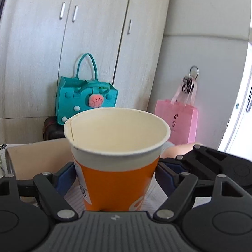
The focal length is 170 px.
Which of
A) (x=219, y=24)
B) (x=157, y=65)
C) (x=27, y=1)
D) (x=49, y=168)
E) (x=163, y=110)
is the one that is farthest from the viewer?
(x=157, y=65)

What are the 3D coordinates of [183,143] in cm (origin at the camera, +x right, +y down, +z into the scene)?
(32.2, 9.5, 89.7)

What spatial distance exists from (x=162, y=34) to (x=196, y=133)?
72.8 cm

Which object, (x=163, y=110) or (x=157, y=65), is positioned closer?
(x=163, y=110)

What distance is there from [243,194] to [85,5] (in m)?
0.97

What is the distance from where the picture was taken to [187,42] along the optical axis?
94.0 cm

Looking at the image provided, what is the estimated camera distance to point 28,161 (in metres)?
0.16

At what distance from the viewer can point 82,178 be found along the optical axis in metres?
0.12

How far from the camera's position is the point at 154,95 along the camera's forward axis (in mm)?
1228

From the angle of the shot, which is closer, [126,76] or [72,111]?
[72,111]

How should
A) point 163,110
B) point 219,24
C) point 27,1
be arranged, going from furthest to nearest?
point 163,110 → point 219,24 → point 27,1

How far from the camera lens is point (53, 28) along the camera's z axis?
2.240ft

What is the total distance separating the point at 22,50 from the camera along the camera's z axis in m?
0.65

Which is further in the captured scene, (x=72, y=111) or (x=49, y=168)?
(x=72, y=111)

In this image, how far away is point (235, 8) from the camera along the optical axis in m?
0.59

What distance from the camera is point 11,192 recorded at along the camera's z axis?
0.219 feet

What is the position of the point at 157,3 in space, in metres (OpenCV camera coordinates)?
(0.239, -0.846, 0.929)

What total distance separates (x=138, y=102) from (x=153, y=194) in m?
0.98

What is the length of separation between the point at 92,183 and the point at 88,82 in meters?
0.75

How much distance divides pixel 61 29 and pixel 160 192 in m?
0.84

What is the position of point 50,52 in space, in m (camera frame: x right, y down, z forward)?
(-0.376, -0.373, 0.732)

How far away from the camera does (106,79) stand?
38.73 inches

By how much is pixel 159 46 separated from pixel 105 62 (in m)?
0.45
